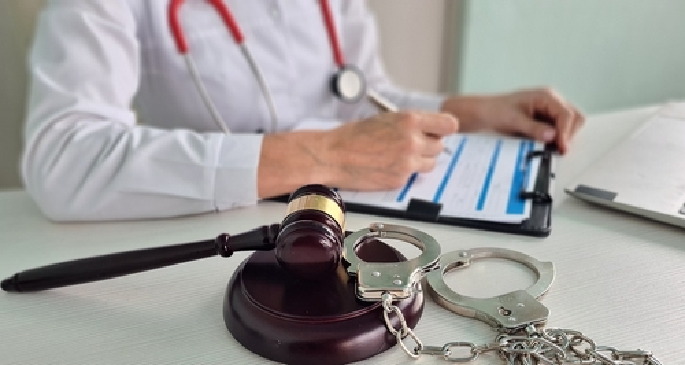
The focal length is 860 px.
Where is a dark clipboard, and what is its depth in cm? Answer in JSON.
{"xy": [519, 228], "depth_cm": 69.8}
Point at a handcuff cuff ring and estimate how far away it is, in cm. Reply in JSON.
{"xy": [500, 305], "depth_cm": 59.4}
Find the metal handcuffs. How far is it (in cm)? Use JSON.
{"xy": [437, 265], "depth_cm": 60.3}
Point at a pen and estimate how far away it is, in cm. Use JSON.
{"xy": [389, 107], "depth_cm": 91.0}
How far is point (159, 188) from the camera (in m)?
0.74
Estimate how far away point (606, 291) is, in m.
0.62
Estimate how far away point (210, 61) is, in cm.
91.0
